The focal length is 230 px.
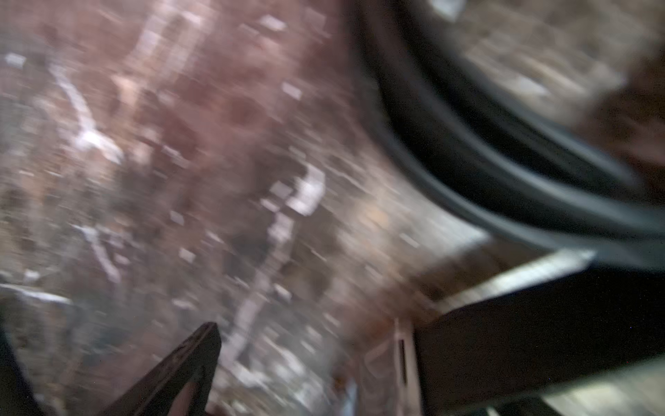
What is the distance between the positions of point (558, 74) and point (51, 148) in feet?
0.895

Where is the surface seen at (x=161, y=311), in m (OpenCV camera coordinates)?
(-0.100, 0.062, 0.142)

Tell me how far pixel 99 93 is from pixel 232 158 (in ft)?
0.324

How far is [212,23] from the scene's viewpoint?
0.371ft

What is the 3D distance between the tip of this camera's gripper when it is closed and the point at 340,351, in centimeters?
2.4

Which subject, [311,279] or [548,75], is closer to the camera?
[548,75]

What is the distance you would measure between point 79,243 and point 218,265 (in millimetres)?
113

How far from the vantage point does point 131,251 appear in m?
0.144

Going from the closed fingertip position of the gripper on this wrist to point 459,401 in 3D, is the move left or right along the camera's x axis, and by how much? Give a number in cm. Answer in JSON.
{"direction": "right", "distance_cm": 3.5}

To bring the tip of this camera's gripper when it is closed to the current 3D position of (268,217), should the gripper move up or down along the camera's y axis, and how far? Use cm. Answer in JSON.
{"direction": "up", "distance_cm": 4.4}

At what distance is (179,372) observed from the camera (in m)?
0.072

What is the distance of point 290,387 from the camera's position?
12.1cm

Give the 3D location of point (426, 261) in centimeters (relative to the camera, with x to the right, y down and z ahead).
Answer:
(4.1, 2.3, 9.7)

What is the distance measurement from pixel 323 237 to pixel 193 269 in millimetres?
80

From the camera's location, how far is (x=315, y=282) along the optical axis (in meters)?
0.111

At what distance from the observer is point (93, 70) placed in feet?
0.452

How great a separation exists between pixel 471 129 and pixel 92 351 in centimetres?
26.2

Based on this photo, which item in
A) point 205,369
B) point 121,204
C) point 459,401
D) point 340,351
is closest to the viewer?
point 459,401

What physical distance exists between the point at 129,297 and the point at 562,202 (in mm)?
222

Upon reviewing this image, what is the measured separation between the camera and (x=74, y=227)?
0.157 metres

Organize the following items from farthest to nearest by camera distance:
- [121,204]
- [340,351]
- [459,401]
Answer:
[121,204] → [340,351] → [459,401]

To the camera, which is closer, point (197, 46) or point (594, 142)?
point (594, 142)

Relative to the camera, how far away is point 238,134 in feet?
0.378

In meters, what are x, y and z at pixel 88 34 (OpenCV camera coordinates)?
(-0.139, -0.092, 0.136)

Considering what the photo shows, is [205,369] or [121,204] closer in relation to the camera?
[205,369]

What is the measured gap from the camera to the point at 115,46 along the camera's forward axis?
13.1cm

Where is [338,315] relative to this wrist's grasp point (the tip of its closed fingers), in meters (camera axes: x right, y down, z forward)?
(0.005, -0.001, 0.015)
